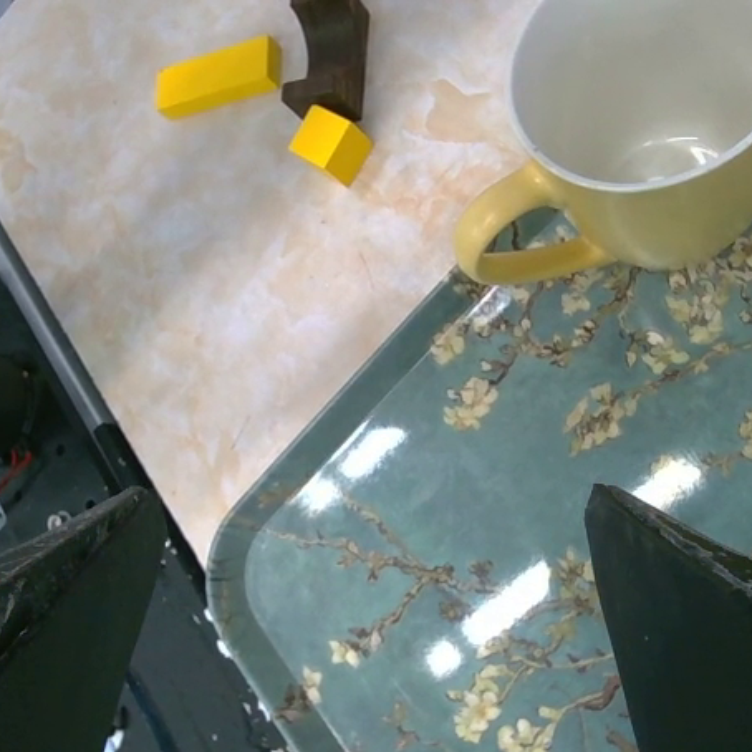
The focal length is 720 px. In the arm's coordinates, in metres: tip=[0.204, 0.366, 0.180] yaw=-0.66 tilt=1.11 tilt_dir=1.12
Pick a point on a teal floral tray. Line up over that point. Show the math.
Teal floral tray: pixel (436, 497)
Spot straight below the gripper: (535, 523)
Error right in the image ≈ -0.043 m
Error up in the image ≈ 0.012 m
Image right, in the arm's axes = (cos(yaw), sin(yaw)) = (cos(-0.66), sin(-0.66)) = (0.790, -0.613)
Image up, in the arm's axes = (-sin(yaw), cos(yaw)) = (0.613, 0.790)
Move = error right · image right + error up · image up = -0.043 · (0.790, -0.613) + 0.012 · (0.613, 0.790) = (-0.027, 0.036) m
New position = tip + move = (0.204, 0.366) + (-0.027, 0.036) = (0.177, 0.402) m
Length of the move = √((-0.027)² + 0.036²) = 0.045 m
Lined up already (within 0.02 m)? 0.045 ≥ 0.02, so no
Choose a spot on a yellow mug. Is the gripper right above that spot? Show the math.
Yellow mug: pixel (660, 133)
Spot straight below the gripper: (535, 523)
Error right in the image ≈ 0.060 m
Error up in the image ≈ 0.146 m
Image right, in the arm's axes = (cos(yaw), sin(yaw)) = (cos(-0.66), sin(-0.66)) = (0.790, -0.613)
Image up, in the arm's axes = (-sin(yaw), cos(yaw)) = (0.613, 0.790)
Move = error right · image right + error up · image up = 0.060 · (0.790, -0.613) + 0.146 · (0.613, 0.790) = (0.137, 0.079) m
New position = tip + move = (0.204, 0.366) + (0.137, 0.079) = (0.341, 0.445) m
Length of the move = √(0.137² + 0.079²) = 0.158 m
Lined up (within 0.02 m)? 0.158 ≥ 0.02, so no
